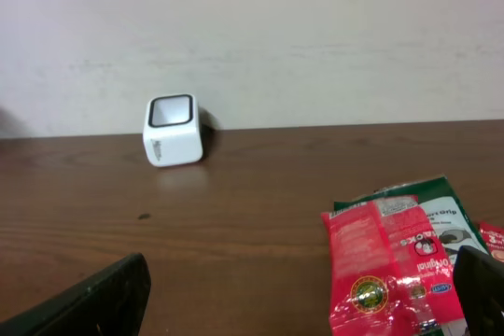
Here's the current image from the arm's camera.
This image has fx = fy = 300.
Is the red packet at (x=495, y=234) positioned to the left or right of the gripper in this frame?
right
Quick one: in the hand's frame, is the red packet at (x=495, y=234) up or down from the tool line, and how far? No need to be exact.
5 in down
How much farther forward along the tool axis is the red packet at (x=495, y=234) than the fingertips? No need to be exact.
7 in
